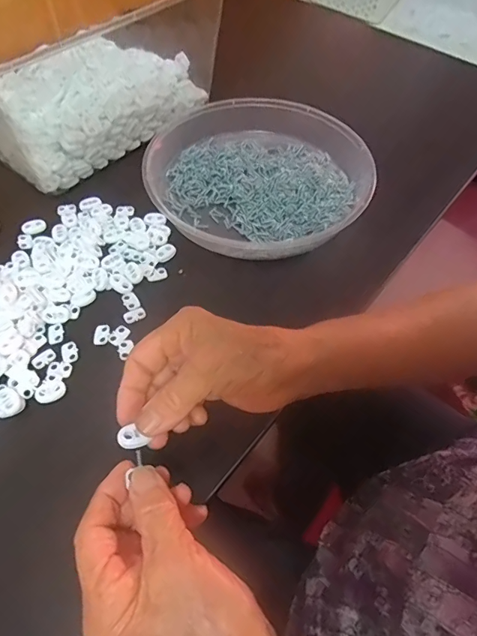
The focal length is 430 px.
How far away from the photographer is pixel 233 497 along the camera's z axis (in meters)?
0.920

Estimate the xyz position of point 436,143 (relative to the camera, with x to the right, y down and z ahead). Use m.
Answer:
(0.361, -0.318, 0.780)

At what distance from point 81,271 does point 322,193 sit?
258 millimetres

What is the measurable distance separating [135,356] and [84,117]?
0.307 metres

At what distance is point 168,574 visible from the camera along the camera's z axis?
0.204m

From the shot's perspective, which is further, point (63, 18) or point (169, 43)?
point (63, 18)

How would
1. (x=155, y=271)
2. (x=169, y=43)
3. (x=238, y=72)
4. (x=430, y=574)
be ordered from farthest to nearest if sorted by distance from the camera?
1. (x=238, y=72)
2. (x=169, y=43)
3. (x=155, y=271)
4. (x=430, y=574)

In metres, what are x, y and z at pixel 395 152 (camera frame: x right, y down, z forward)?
(0.311, -0.327, 0.847)

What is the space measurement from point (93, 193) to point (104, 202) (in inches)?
0.86

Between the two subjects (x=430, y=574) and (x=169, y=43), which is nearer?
(x=430, y=574)

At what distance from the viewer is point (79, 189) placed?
468 millimetres

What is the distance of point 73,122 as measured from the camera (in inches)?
17.54

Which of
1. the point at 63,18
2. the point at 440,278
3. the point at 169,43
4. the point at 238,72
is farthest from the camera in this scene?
the point at 440,278

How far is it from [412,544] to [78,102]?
51.6 centimetres

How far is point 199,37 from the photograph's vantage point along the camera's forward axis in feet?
1.718

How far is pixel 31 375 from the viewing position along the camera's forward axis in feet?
1.102

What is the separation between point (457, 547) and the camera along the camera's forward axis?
0.268m

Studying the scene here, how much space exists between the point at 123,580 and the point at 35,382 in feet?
0.593

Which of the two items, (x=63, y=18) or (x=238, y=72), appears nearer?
(x=63, y=18)

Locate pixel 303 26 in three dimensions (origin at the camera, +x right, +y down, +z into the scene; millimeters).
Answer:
(118, -529, 777)

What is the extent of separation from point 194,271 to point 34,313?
145mm

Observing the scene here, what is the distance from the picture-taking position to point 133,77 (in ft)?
1.648

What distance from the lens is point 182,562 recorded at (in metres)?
0.208
